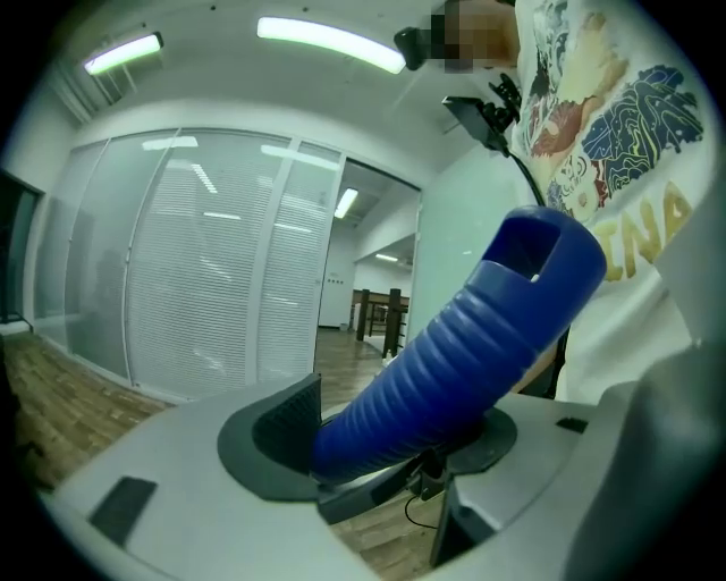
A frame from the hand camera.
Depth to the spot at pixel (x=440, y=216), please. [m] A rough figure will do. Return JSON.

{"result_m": 1.42}

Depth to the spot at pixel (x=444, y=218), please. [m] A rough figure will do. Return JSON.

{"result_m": 1.38}

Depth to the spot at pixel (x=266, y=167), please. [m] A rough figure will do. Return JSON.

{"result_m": 1.13}

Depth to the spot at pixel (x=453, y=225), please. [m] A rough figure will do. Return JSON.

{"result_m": 1.26}

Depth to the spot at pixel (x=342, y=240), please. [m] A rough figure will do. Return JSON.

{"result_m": 5.10}

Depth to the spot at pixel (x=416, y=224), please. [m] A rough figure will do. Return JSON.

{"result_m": 1.78}

